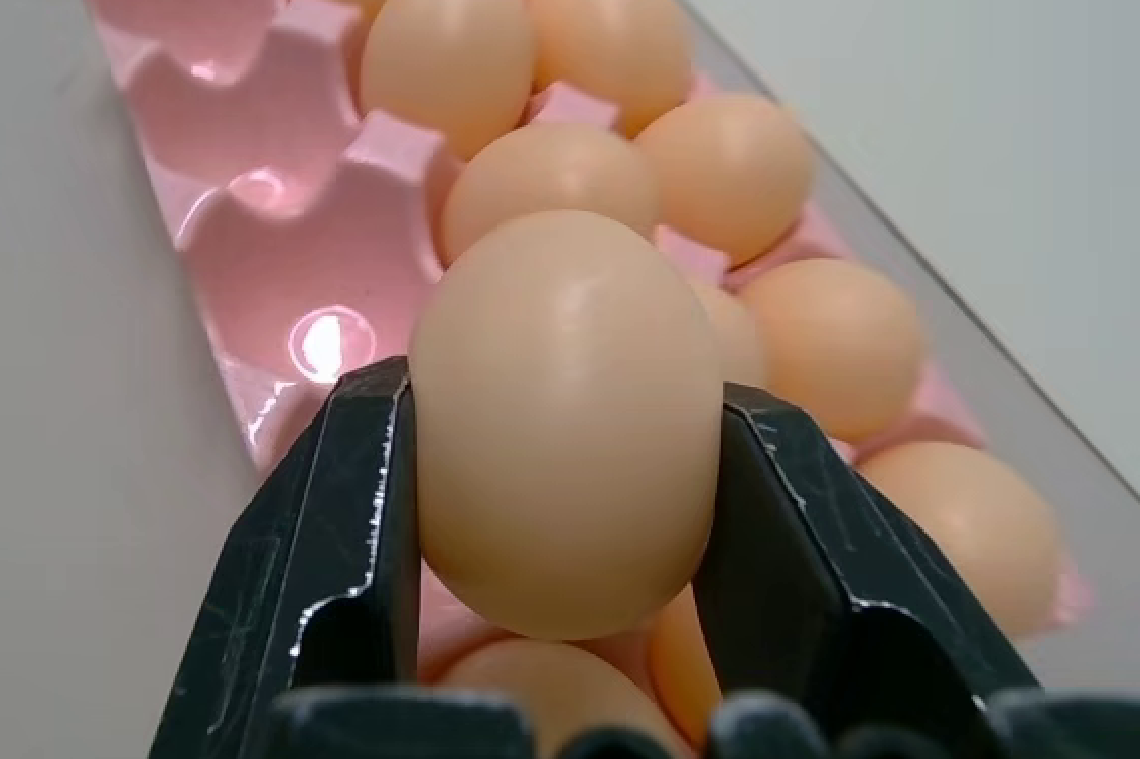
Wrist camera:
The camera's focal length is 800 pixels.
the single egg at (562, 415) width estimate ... 3 cm.
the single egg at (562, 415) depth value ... 8 cm.
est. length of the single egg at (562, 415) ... 5 cm.
